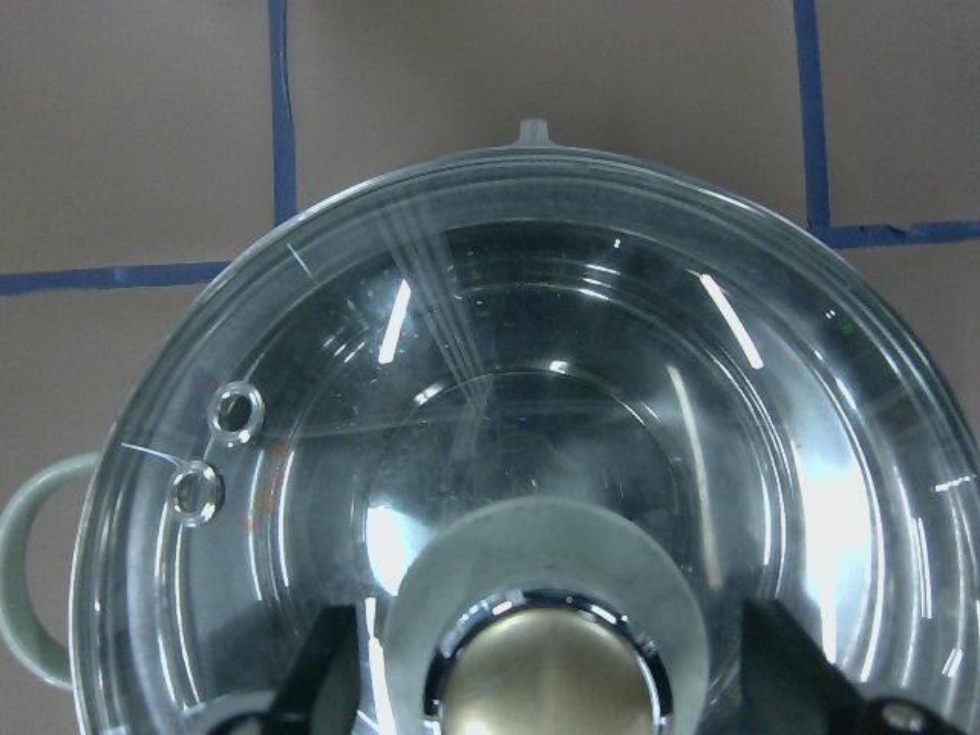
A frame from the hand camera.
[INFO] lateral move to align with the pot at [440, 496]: left 29 mm
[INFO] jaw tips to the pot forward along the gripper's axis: 65 mm
